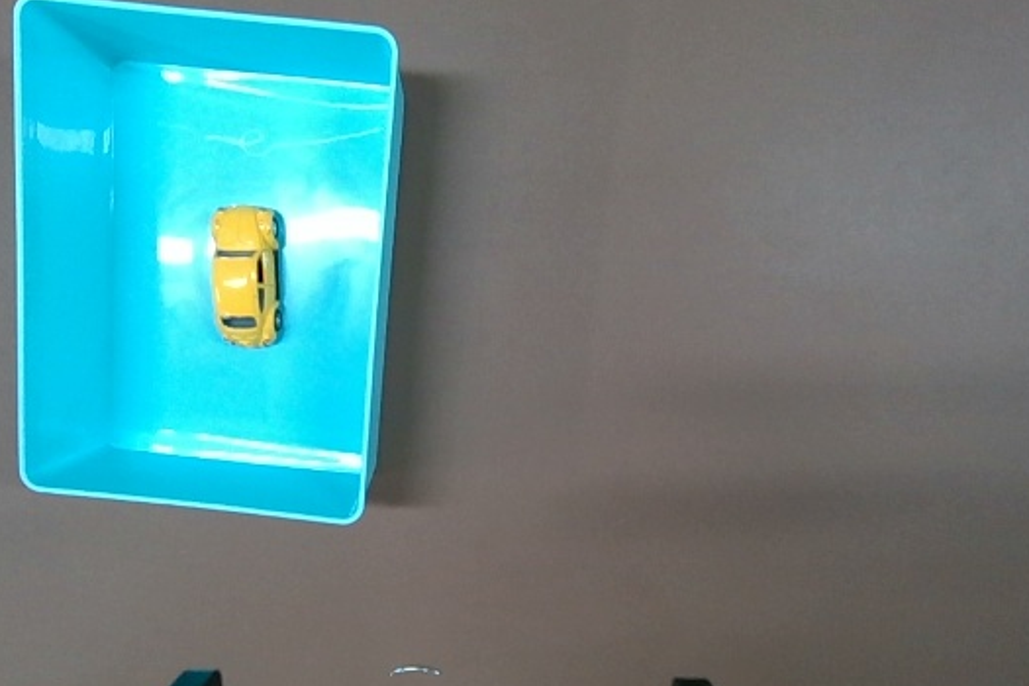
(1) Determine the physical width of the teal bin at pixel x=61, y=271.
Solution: Best guess: 246 mm.
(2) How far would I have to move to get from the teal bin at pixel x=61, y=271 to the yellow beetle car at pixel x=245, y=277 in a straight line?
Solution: 127 mm or so.
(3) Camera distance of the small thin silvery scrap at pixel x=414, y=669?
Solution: Its depth is about 654 mm.
